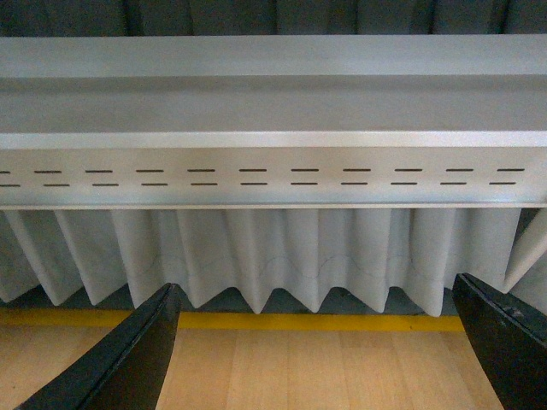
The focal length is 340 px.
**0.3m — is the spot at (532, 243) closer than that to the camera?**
no

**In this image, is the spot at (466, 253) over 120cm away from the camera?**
no

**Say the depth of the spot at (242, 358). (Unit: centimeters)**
about 71.3cm

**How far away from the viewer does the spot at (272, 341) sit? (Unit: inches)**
about 29.1in

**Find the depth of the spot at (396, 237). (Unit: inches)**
about 29.1in

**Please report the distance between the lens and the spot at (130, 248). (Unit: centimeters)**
about 72.4cm

